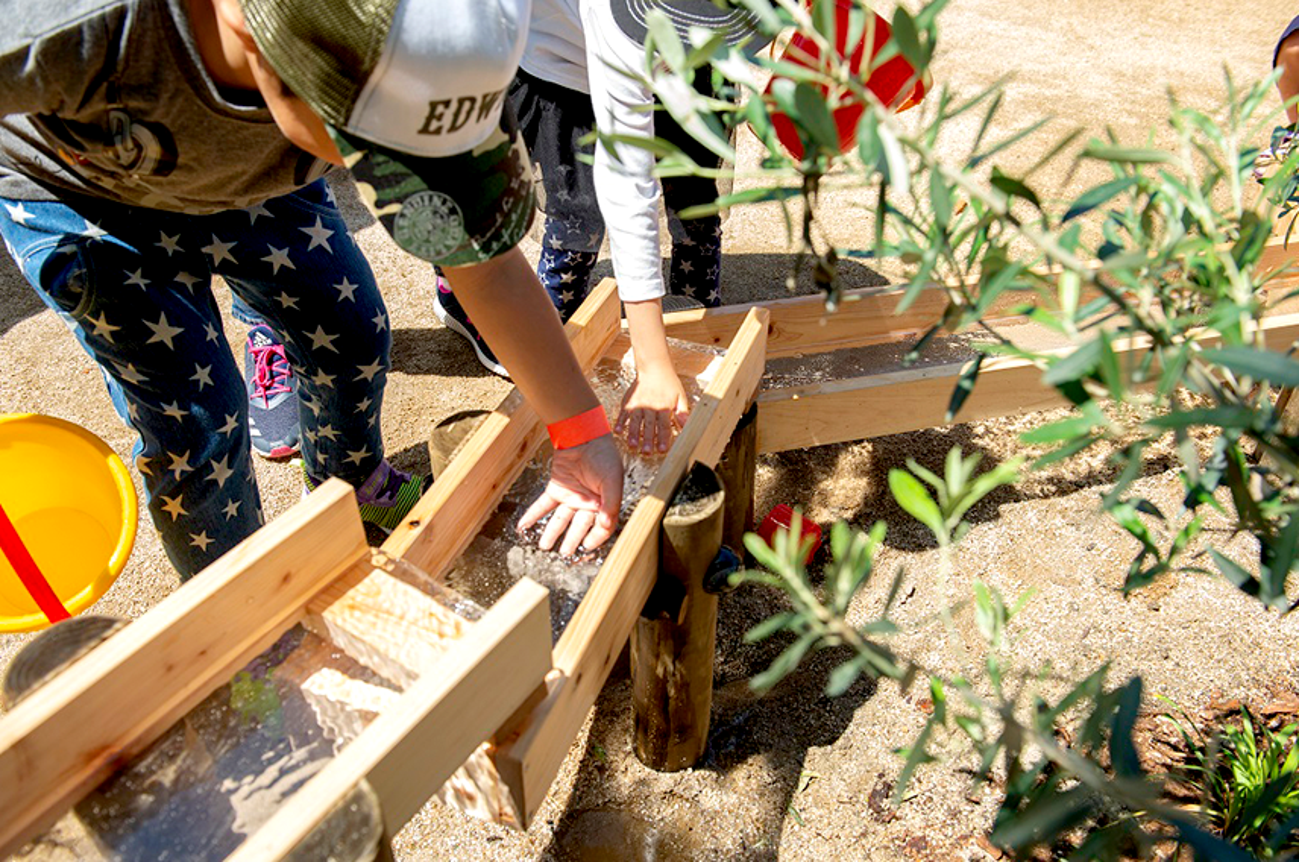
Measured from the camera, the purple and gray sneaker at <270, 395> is 1.49 metres away.
